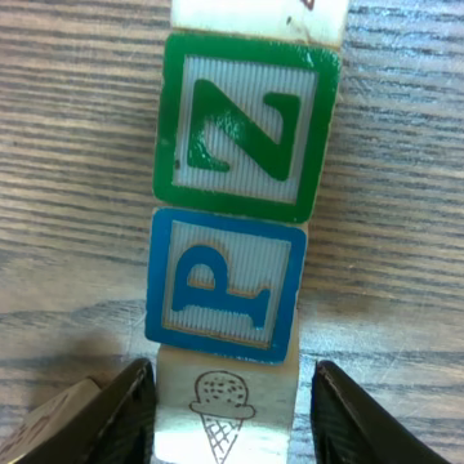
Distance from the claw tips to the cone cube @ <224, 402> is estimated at 0.5 centimeters.
